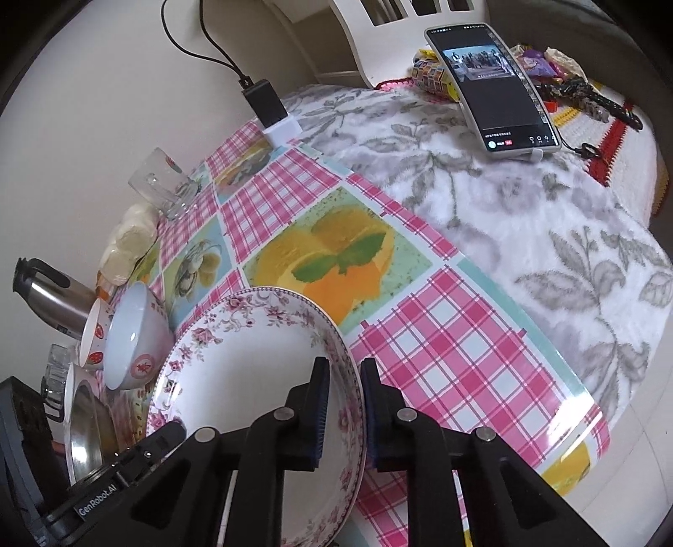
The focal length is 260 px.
<question>Checking: how far is the spot at pixel x=298, y=309 from my camera right now?</question>
<answer>Roughly 14.8 cm.</answer>
<question>How far from the camera would you say the spot at pixel x=154, y=200 is?</question>
<answer>Roughly 33.3 cm.</answer>
<question>Using depth, how far is the plate located at x=252, y=358 from the spot at pixel x=300, y=505?</question>
<answer>Roughly 10.0 cm.</answer>
